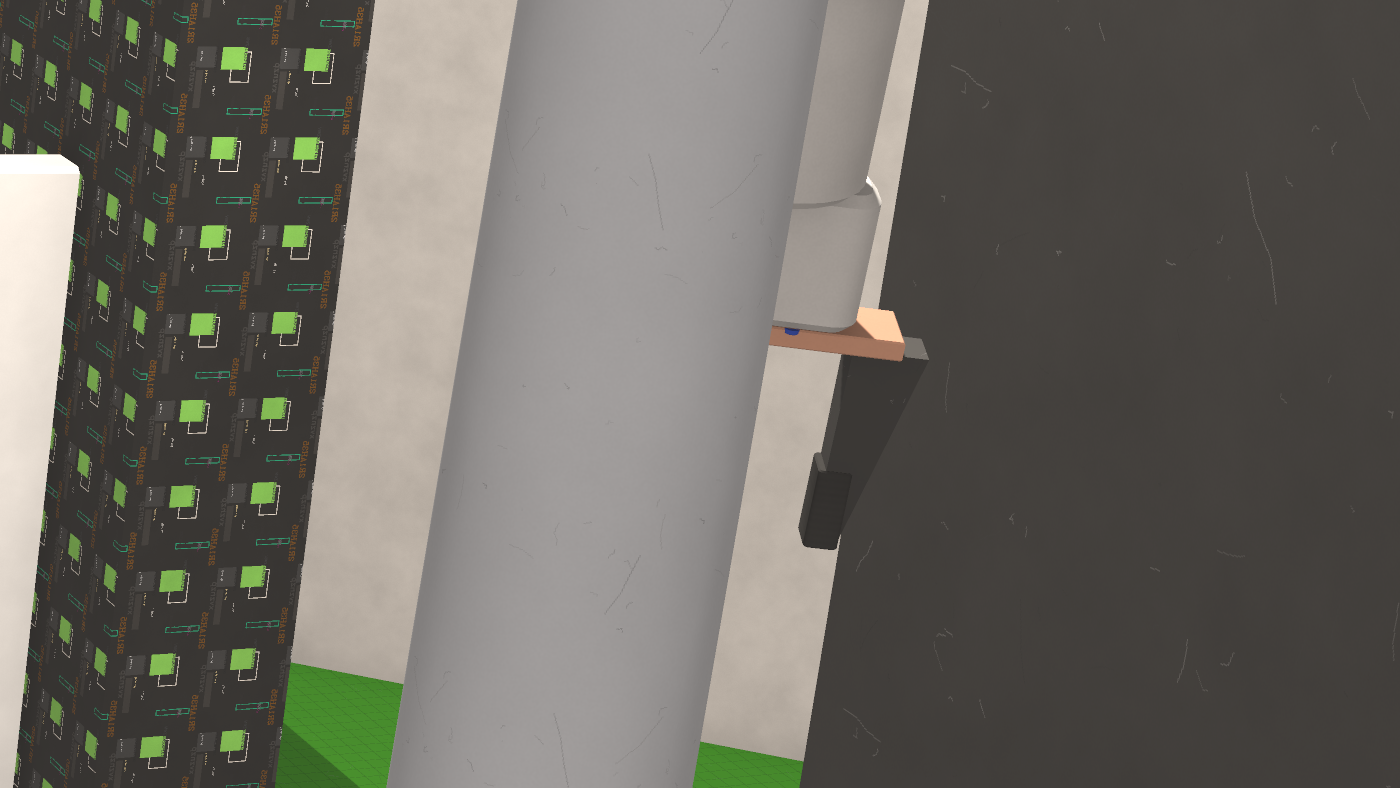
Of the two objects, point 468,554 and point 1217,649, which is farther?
point 1217,649

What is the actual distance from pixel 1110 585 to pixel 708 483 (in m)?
0.561

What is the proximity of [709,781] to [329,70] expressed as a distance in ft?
5.064

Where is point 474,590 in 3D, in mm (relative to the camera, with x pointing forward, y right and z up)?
(931, -50, -44)

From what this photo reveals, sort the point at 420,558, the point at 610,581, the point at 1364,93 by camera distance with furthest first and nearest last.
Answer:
the point at 420,558 > the point at 1364,93 > the point at 610,581

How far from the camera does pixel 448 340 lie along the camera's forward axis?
13.828 feet

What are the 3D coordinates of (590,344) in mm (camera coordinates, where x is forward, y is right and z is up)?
(919, -24, 11)

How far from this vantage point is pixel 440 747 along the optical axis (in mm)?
935

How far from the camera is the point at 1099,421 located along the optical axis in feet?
4.842

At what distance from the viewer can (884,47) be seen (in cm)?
114.6

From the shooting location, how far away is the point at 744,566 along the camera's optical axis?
13.873ft

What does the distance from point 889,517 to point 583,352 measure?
2.221 ft

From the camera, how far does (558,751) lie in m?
0.926

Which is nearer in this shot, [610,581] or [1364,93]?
[610,581]

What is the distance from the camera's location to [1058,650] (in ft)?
4.920

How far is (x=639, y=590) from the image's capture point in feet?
3.038

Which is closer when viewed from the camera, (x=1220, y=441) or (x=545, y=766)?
(x=545, y=766)

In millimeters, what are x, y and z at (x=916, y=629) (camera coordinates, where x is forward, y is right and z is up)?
(1574, 82, -89)

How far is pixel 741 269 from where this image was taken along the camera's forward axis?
0.928 meters

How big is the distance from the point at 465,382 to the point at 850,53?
0.236 meters

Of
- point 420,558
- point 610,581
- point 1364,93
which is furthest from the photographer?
point 420,558

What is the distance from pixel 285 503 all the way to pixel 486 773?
6.422 feet

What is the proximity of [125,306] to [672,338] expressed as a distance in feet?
6.288
